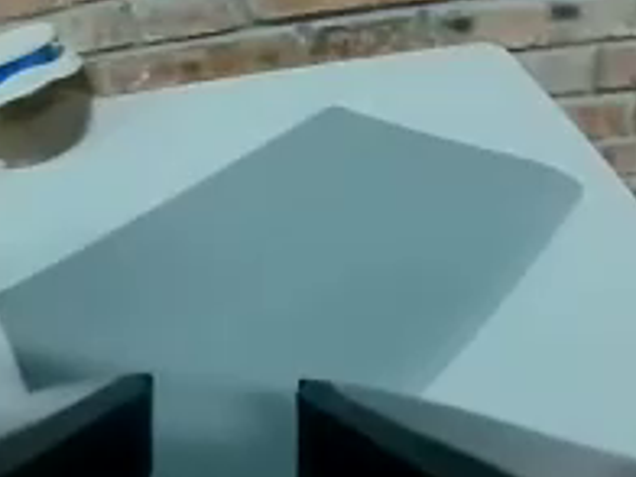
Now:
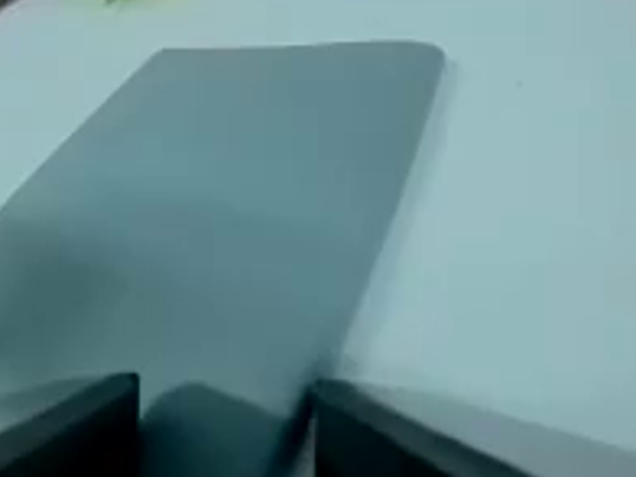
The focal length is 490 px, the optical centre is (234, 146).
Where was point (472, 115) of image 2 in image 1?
out of view
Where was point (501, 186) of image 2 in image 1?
out of view
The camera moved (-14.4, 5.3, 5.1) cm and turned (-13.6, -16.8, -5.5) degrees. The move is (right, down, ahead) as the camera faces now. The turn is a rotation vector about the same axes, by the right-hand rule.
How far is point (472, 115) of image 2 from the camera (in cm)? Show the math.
In image 1: out of view, so can't triangulate
Depth by eye ≈ 17.3 cm
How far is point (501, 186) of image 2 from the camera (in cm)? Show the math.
In image 1: out of view, so can't triangulate
Depth by eye ≈ 14.5 cm
